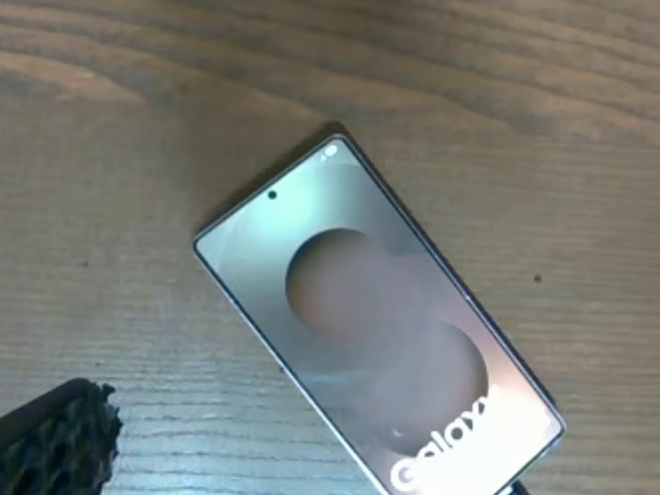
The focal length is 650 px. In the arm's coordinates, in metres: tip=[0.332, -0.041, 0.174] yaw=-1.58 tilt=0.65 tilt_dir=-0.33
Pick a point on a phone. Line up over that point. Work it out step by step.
Phone: at (324, 262)
Where the gripper would land: (309, 336)
Offset right in the picture ≈ 0.005 m
Offset up in the picture ≈ 0.031 m
Picture right, in the arm's axes = (cos(yaw), sin(yaw)) = (cos(-1.58), sin(-1.58)) = (-0.009, -1.000)
Picture up, in the arm's axes = (-sin(yaw), cos(yaw)) = (1.000, -0.009)
Move = offset right × picture right + offset up × picture up = 0.005 × (-0.009, -1.000) + 0.031 × (1.000, -0.009) = (0.031, -0.005) m
Goal = tip + move = (0.332, -0.041) + (0.031, -0.005) = (0.363, -0.046) m
Length of the move = √(0.031² + (-0.005)²) = 0.031 m
Lined up before the move (within 0.02 m)? 0.031 ≥ 0.02, so no
